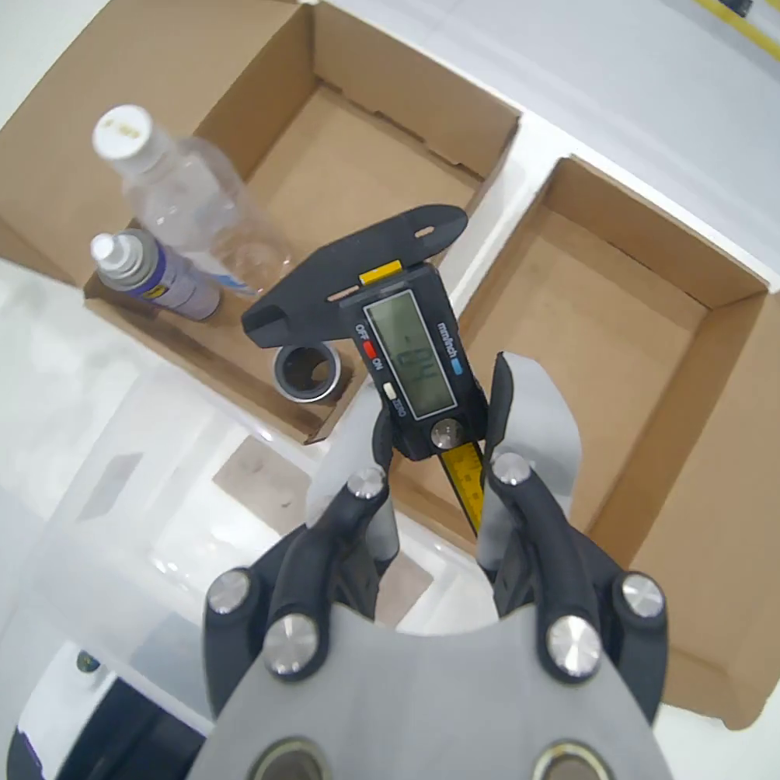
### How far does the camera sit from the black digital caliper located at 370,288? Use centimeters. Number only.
10.5

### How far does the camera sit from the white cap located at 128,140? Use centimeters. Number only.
16.2

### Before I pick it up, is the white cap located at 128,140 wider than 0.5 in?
yep

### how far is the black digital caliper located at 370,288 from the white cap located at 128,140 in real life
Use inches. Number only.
6.6

